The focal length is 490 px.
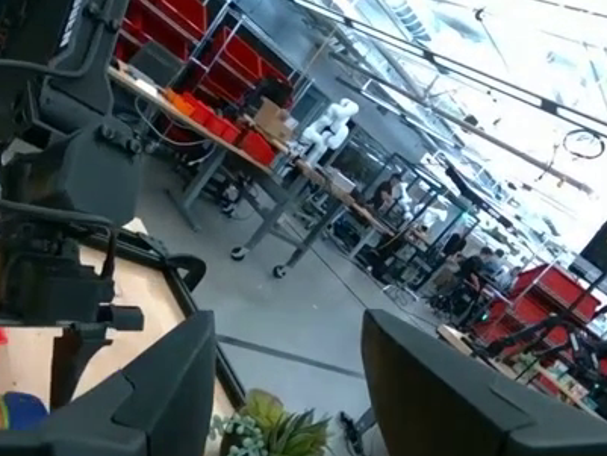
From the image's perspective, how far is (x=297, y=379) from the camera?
291.7cm

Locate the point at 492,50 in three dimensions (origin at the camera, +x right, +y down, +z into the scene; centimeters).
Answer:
(185.2, -175.8, 518.6)

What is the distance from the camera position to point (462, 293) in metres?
5.08

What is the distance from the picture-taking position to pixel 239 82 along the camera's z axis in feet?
15.68

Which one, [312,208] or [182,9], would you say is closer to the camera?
[182,9]

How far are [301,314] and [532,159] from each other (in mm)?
2830

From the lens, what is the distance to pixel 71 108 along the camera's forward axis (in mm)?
362

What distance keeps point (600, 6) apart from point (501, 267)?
228.3 cm

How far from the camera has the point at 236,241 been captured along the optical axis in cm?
439.0

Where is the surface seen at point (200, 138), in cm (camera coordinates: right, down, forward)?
(-87.7, -75.1, 407.3)

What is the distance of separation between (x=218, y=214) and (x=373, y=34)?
2.63 metres

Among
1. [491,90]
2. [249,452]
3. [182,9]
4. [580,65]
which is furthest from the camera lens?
[491,90]

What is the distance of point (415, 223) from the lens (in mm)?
5415

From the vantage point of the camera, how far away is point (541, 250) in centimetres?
490.0

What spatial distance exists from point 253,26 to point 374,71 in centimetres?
147.5

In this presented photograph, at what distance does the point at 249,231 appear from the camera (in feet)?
16.17

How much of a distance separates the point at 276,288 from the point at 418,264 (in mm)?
1962

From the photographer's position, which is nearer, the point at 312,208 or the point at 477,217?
the point at 312,208

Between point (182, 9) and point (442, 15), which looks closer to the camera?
point (182, 9)

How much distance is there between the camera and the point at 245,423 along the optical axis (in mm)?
506

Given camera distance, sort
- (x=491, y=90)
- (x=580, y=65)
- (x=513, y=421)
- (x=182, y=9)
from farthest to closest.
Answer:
1. (x=491, y=90)
2. (x=580, y=65)
3. (x=182, y=9)
4. (x=513, y=421)

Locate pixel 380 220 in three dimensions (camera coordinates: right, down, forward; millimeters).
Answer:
(795, -76, 5360)

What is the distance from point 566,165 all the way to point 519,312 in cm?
162.8
